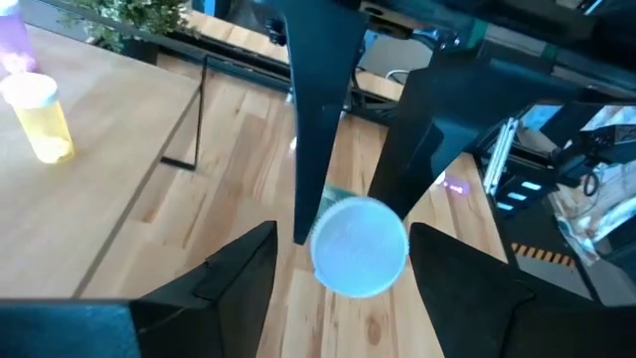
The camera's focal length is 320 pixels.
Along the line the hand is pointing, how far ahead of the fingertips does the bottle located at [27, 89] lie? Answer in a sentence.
Along the tool axis, the bottle located at [27, 89] sits beyond the tool tip by 0.104 m.
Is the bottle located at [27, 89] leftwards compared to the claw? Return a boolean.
True
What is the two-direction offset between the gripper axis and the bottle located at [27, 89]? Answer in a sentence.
The gripper should go 0.189 m to the left and 0.042 m up.
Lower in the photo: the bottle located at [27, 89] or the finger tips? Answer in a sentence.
In the photo, the finger tips appear lower than the bottle located at [27, 89].
